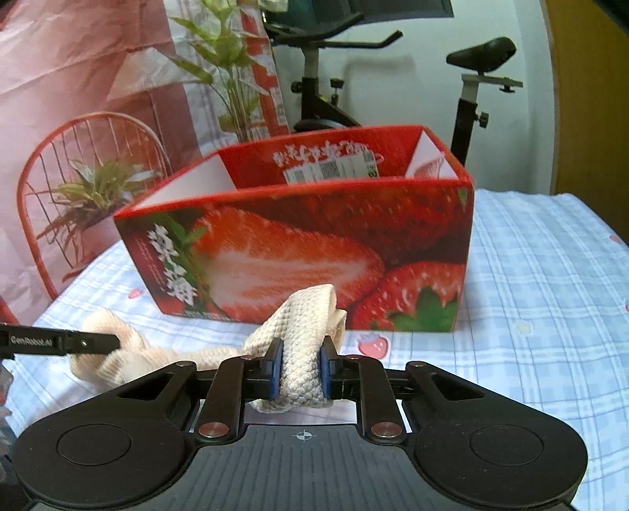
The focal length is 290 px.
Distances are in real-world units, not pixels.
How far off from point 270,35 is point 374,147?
85.8 cm

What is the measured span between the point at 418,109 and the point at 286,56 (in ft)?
1.912

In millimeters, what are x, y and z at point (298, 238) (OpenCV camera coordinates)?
(-2, -25, 200)

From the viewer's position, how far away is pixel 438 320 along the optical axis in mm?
212

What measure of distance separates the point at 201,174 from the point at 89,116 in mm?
413

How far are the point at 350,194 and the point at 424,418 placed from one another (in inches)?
5.43

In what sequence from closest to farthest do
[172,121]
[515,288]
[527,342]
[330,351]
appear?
[330,351] → [527,342] → [515,288] → [172,121]

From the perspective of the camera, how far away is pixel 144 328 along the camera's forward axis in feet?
0.983

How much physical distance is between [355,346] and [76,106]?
71.8 centimetres

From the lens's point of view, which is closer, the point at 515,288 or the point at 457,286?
the point at 457,286

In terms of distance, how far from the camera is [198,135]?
723 mm

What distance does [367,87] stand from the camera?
107.1cm

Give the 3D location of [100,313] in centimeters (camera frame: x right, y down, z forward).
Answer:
(-18.5, 3.5, 22.2)

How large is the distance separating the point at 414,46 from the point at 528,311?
1.183 metres

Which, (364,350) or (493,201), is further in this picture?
(493,201)

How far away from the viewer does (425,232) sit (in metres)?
0.171

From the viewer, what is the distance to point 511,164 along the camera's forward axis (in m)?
0.910

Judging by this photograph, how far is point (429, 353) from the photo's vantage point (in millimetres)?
205

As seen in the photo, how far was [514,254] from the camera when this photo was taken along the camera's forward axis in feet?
0.893

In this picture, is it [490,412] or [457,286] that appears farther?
[457,286]

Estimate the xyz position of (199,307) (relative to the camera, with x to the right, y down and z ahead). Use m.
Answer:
(-0.102, 0.032, 0.281)

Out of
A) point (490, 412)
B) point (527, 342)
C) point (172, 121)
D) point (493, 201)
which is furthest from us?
point (172, 121)

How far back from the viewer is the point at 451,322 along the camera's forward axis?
0.688 ft
